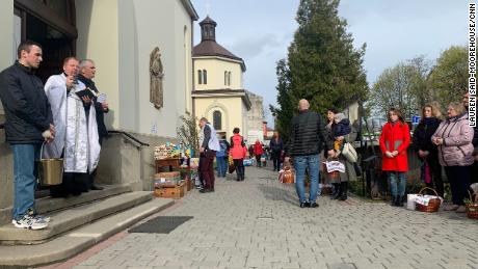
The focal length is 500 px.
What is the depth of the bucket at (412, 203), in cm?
937.1
